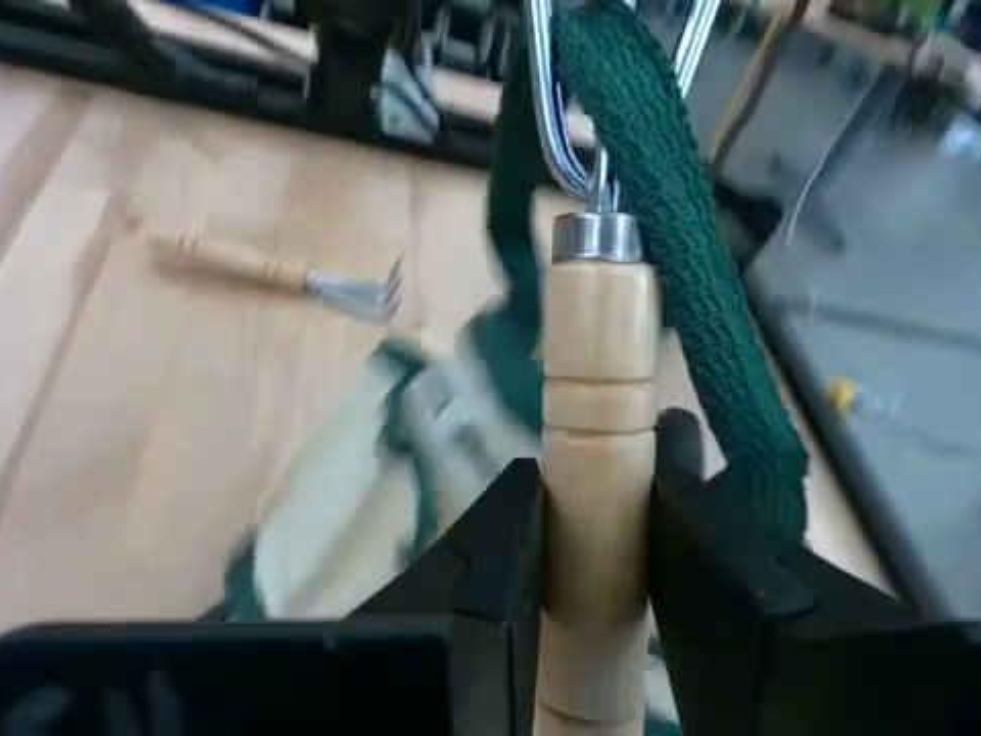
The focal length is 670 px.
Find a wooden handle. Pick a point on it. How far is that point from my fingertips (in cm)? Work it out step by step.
Where the fingertips would meet: pixel (589, 488), depth ~ 10.9 cm
Wooden handle: pixel (225, 256), depth ~ 40.3 cm
Ahead = object depth - fingertip depth = 40.3 - 10.9 = 29.4 cm
Right of the fingertips ~ -19.2 cm
Down from the fingertips ~ -9.0 cm
Total distance = sqrt(ahead**2 + right**2 + down**2) = sqrt(29.4**2 + (-19.2)**2 + (-9.0)**2) = 36.2 cm
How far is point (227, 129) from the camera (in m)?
0.509
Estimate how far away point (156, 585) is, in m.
0.281
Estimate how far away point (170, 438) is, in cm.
32.6
